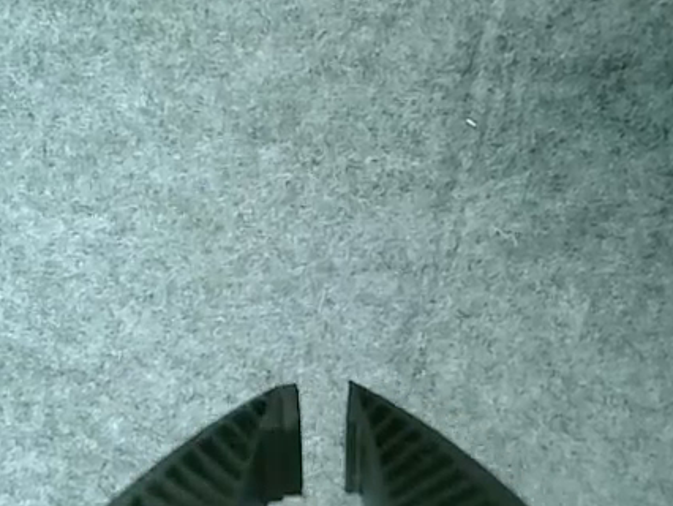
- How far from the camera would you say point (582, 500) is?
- 23.5 centimeters
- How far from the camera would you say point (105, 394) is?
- 26.4 centimeters
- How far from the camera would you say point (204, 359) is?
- 25.5 centimeters
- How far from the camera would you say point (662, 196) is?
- 22.2 centimeters
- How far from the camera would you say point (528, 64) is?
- 22.4 centimeters
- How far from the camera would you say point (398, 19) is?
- 22.8 centimeters
